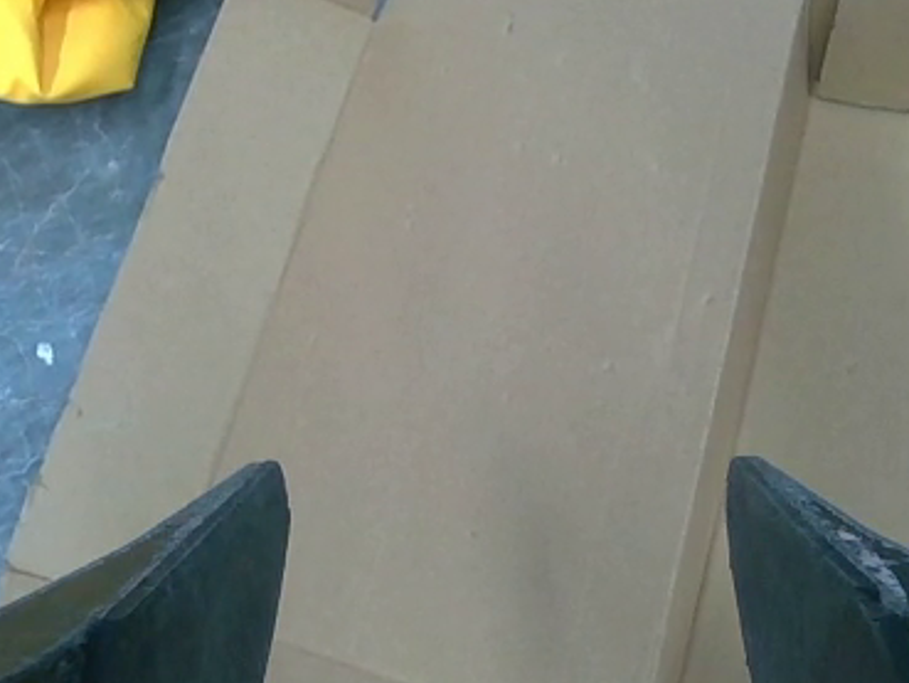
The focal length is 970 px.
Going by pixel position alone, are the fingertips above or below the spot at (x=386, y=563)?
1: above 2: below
1: above
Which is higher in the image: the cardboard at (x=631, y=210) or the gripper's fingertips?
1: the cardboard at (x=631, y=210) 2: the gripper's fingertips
1: the cardboard at (x=631, y=210)
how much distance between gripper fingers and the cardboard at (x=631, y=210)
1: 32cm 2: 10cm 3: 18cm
3: 18cm
